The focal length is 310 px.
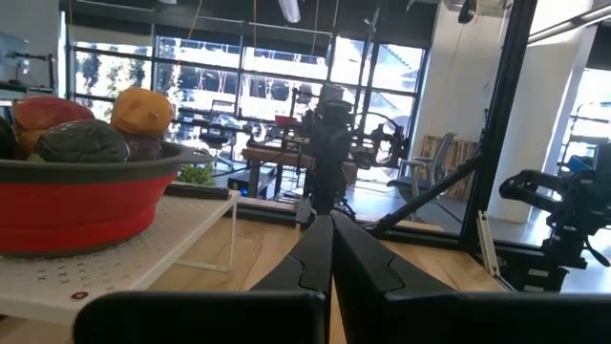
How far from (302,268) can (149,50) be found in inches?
212.63

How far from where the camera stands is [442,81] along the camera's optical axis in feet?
13.93

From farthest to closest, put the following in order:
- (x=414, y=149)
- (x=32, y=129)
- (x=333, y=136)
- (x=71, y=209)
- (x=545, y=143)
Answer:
(x=414, y=149), (x=545, y=143), (x=333, y=136), (x=32, y=129), (x=71, y=209)

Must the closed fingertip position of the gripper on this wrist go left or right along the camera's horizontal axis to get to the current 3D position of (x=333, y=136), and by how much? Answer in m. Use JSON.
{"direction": "right", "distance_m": 0.037}

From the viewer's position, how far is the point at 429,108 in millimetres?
4343

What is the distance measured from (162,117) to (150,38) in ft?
16.96

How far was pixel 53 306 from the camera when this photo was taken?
0.18 metres

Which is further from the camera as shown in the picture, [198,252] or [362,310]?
[198,252]

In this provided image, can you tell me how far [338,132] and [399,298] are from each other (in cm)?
52.0

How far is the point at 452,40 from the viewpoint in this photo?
414.6 centimetres

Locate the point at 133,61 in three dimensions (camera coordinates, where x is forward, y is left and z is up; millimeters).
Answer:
(4590, 2613, 1697)

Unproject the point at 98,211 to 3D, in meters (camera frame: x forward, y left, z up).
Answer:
(0.226, 0.154, -0.027)

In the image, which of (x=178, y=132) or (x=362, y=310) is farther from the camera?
(x=178, y=132)

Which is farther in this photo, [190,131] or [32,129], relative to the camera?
[190,131]

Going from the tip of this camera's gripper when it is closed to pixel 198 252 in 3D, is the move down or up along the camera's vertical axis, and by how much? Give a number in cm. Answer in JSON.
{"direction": "down", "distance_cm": 12.1}

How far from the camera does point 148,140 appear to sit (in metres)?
0.28

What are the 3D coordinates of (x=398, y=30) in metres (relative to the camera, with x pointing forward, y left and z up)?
(4.334, -1.286, 2.042)

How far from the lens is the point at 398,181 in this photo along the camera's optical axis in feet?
10.45

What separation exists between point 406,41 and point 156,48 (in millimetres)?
3646

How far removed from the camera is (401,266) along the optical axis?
0.222 feet

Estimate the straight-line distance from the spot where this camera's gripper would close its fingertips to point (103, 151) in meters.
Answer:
0.18

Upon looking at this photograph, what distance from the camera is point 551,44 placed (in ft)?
11.48

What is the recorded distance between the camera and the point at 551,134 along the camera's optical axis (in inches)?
140.52

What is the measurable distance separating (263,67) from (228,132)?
42.67 inches

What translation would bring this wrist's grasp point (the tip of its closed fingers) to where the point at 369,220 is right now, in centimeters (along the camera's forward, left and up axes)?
(71.2, -15.6, -10.1)

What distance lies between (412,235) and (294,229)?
29.2 cm

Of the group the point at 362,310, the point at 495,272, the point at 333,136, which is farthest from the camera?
the point at 495,272
